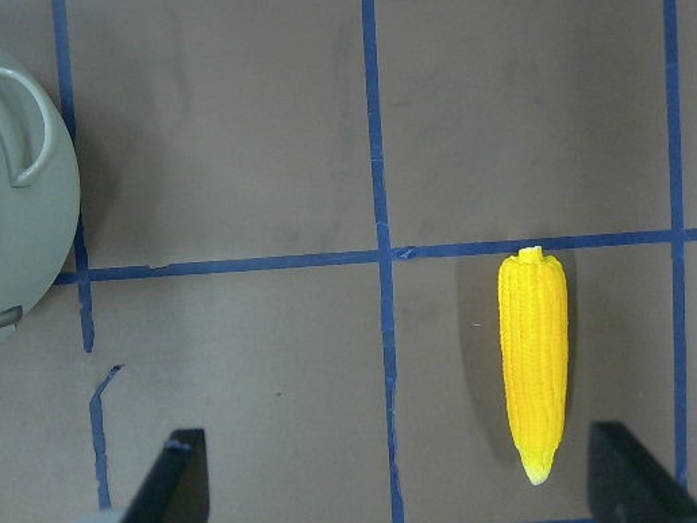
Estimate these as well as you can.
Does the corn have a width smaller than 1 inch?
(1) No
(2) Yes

(1)

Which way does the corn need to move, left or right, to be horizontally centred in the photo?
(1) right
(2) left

(2)

